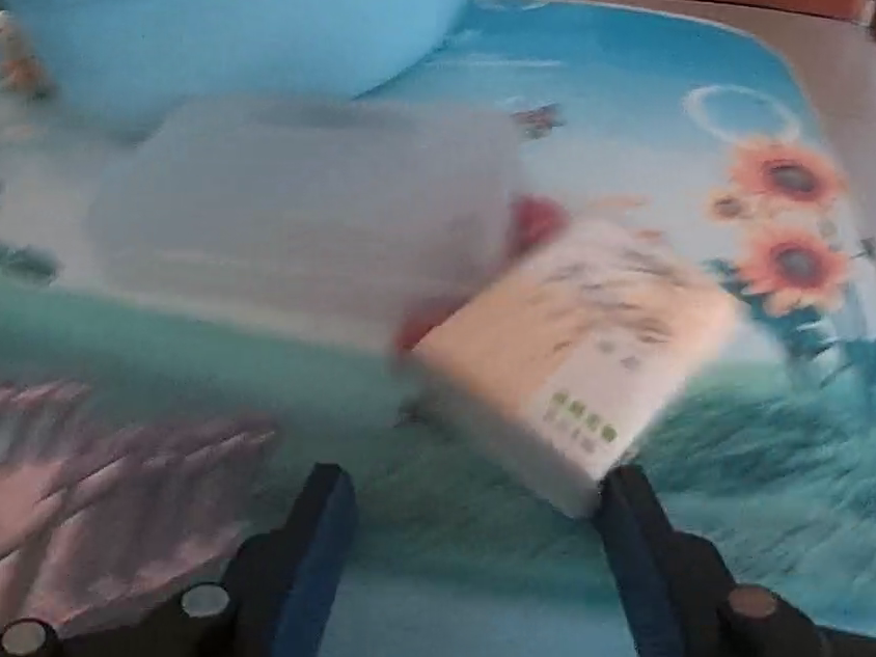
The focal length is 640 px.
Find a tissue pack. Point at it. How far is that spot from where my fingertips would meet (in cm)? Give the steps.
Where the fingertips would meet: pixel (481, 490), depth ≈ 12.9 cm
Tissue pack: pixel (580, 338), depth ≈ 11.8 cm
Ahead = object depth - fingertip depth = 11.8 - 12.9 = -1.1 cm
Right of the fingertips ≈ 1.8 cm
Down from the fingertips ≈ -3.2 cm
Straight-line distance = sqrt(ahead^2 + right^2 + down^2) = sqrt((-1.1)^2 + 1.8^2 + (-3.2)^2) = 3.8 cm
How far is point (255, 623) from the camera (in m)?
0.072
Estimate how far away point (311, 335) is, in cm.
14.3
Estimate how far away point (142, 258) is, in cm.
16.0
